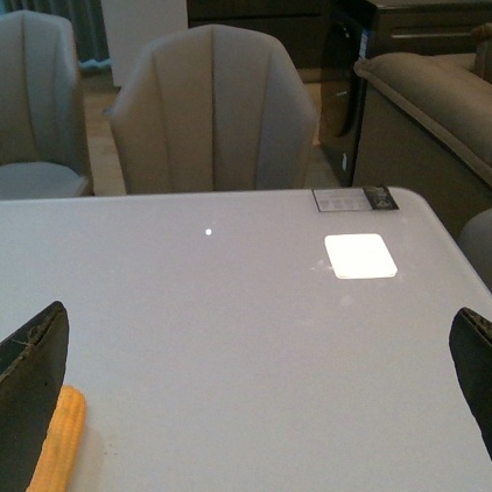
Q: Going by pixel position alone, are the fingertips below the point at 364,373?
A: no
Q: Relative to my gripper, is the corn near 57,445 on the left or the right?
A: left
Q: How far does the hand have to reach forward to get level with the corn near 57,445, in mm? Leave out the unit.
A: 167
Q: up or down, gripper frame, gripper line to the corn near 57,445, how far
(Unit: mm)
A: 296 down
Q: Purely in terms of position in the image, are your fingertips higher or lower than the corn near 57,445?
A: higher
